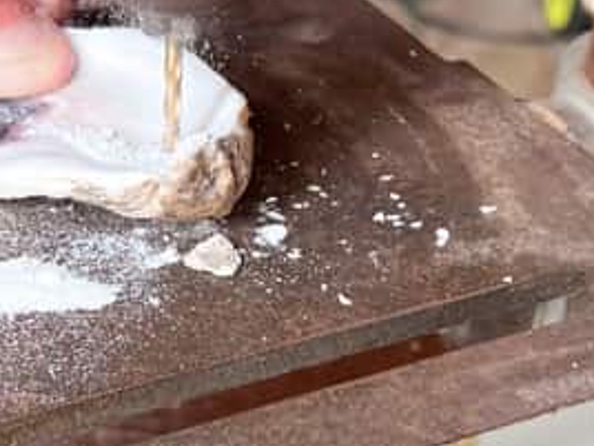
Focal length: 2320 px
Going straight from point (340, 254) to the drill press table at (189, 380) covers 0.049 metres.
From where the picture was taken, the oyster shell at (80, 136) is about 0.449 metres away.
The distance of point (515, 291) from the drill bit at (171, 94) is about 0.078 metres.
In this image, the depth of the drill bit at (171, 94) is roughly 0.448 metres.
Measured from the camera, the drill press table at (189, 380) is 0.402 metres away.
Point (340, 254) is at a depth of 0.437 metres.
